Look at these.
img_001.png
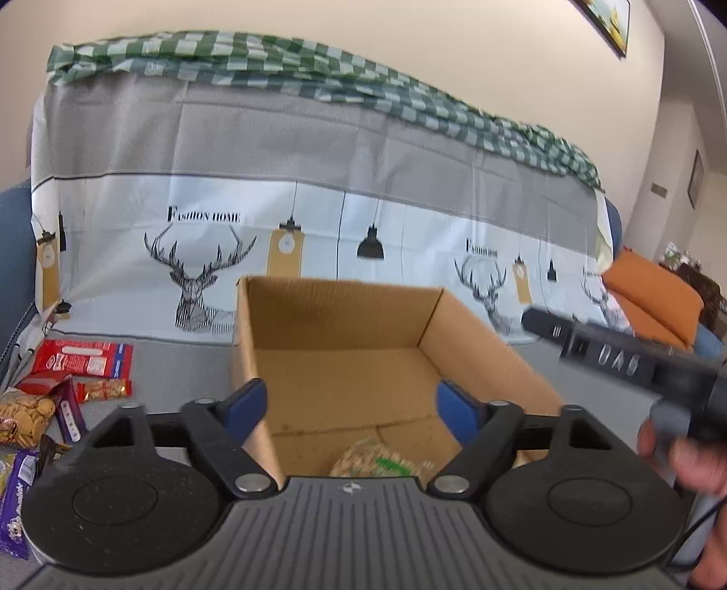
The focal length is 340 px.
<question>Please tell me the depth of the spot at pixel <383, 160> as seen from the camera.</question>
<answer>611 millimetres</answer>
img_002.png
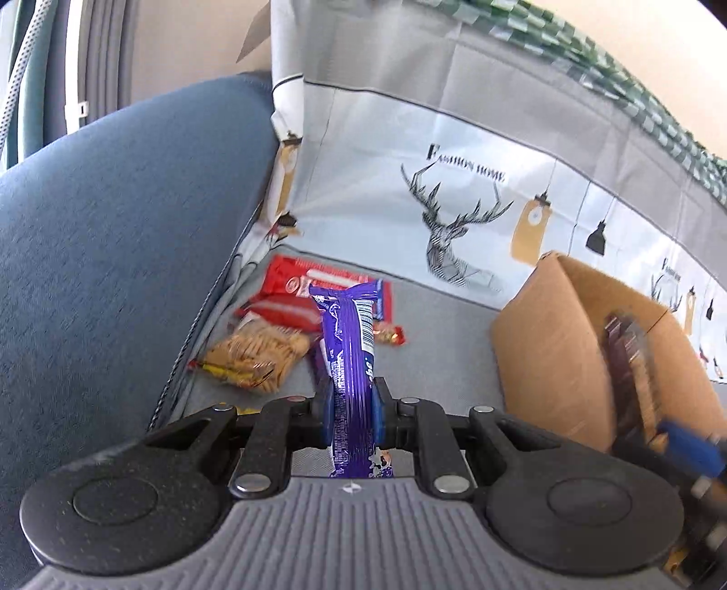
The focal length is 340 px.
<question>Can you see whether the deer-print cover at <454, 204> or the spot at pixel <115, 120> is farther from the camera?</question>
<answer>the deer-print cover at <454, 204></answer>
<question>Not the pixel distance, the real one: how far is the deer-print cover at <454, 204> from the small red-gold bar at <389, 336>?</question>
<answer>256 millimetres</answer>
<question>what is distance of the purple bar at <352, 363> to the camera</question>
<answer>143 millimetres</answer>
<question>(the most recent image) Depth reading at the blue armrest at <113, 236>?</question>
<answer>143 millimetres</answer>
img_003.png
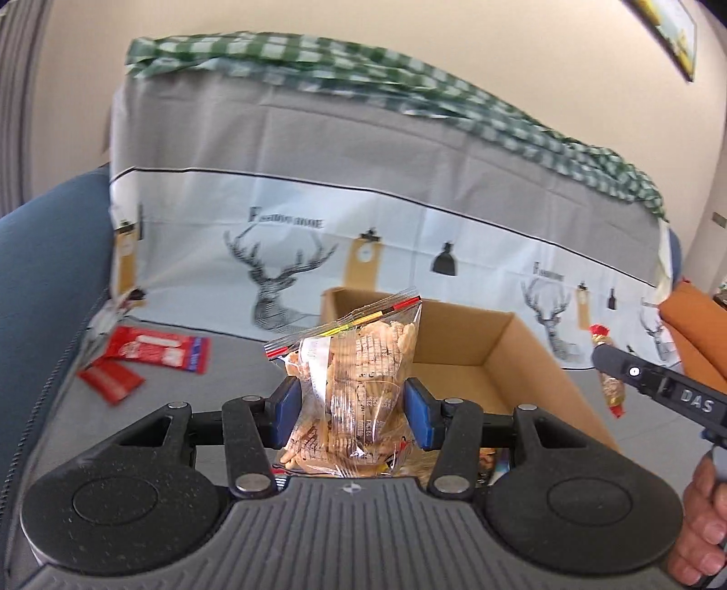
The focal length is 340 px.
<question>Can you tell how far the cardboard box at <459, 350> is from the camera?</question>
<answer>471 millimetres</answer>
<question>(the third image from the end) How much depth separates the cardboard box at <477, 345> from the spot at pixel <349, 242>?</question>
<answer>223 millimetres</answer>
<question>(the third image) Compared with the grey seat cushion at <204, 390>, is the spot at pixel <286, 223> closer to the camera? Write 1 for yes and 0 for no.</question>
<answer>0</answer>
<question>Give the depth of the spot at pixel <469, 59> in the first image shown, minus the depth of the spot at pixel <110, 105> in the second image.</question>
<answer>204 millimetres</answer>
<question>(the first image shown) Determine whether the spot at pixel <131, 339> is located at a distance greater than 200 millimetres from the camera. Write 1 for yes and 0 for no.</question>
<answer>1</answer>
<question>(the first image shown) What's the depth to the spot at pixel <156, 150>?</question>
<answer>439 millimetres</answer>
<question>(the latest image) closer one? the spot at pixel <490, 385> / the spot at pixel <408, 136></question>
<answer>the spot at pixel <490, 385></answer>
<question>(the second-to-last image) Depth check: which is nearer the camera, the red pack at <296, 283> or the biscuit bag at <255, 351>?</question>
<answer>the biscuit bag</answer>
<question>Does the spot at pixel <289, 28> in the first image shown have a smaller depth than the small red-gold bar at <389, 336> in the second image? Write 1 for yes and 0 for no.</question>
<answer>0</answer>
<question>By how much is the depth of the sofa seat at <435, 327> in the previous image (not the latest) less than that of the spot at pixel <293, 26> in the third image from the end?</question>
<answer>177 millimetres</answer>
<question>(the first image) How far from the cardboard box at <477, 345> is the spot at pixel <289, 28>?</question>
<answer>738 millimetres</answer>
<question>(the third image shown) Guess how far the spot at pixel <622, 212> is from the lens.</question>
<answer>760 millimetres</answer>
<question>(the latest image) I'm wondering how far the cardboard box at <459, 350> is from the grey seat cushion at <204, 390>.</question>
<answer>347 millimetres</answer>
